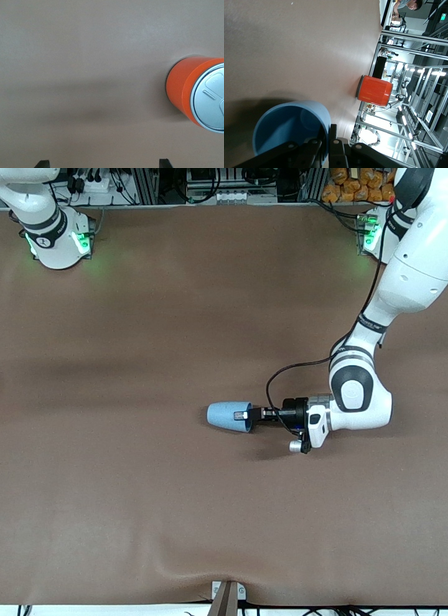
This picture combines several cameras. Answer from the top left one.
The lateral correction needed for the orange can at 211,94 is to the right.
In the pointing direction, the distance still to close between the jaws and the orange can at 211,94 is 9.9 inches.
